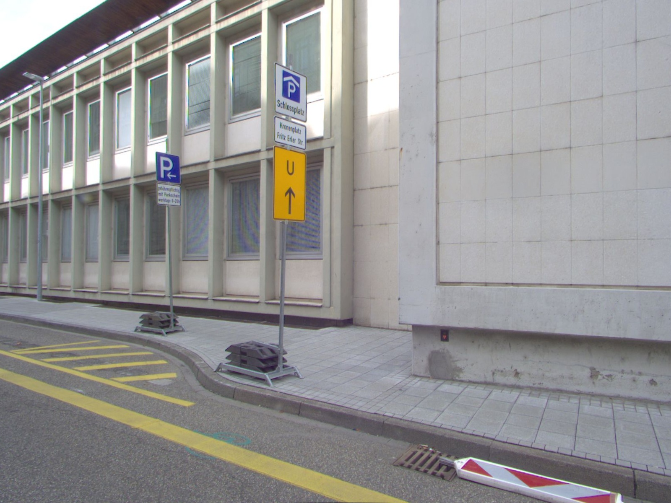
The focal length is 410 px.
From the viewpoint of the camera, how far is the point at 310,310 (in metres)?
9.54

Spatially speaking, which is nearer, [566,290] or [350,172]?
[566,290]

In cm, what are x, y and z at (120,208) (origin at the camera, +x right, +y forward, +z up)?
(-775, 1497, 149)

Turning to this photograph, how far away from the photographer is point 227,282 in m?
11.6

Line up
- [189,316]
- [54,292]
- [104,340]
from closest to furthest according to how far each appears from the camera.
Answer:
[104,340], [189,316], [54,292]

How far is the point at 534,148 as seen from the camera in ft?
15.8

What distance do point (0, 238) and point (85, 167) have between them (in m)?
8.18

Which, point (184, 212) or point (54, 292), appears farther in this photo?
point (54, 292)

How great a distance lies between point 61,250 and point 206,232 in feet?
29.2

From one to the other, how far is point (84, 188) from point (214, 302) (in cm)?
813

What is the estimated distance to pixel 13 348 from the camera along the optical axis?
7.61 m

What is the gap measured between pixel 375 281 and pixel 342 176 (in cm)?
238

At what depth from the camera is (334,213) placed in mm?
9243

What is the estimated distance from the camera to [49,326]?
10779mm

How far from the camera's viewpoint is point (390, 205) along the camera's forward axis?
29.7 feet

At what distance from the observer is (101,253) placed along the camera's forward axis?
14667 mm

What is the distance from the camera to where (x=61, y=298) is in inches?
655

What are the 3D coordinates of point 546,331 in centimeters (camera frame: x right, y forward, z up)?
(240, 465, -88)

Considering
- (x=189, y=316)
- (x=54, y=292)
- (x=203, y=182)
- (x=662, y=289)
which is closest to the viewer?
(x=662, y=289)

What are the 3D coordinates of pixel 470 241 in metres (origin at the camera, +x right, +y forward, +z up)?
(1.68, 5.10, 0.12)

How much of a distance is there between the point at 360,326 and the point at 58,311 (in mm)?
9569

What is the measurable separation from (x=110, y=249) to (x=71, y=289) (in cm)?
265

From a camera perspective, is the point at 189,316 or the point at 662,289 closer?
the point at 662,289
